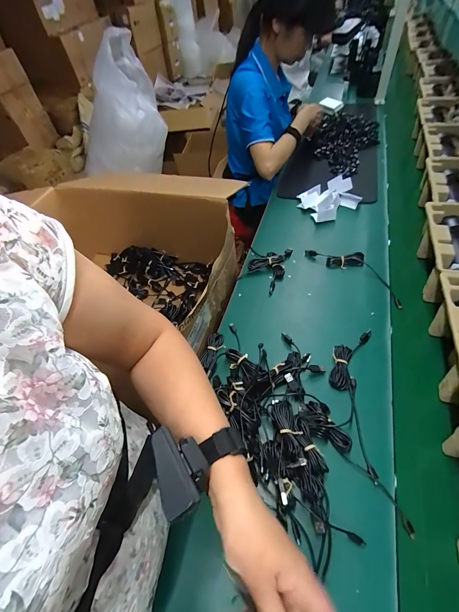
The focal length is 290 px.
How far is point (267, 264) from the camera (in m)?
0.724
